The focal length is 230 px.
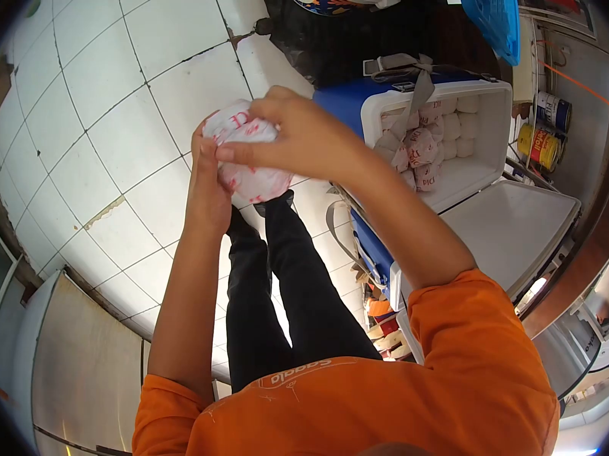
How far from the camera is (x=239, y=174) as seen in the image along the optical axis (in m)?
0.21

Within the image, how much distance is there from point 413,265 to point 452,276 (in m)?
0.05

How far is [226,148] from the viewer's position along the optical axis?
173 mm

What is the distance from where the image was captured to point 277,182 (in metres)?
0.22

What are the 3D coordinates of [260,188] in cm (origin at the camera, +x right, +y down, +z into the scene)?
(-4.3, -3.9, 22.3)

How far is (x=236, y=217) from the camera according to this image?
90.9cm

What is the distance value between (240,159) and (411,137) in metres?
0.42

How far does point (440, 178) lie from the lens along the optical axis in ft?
1.84

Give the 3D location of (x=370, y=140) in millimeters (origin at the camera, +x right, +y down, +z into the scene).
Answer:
(111, -149, 368)

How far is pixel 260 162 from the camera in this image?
18.4 centimetres

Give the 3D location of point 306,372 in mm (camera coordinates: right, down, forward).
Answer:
(0, 159, 221)

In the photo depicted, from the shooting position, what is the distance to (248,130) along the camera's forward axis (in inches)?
7.63

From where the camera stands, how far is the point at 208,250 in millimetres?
227

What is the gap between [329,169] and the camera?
7.38 inches
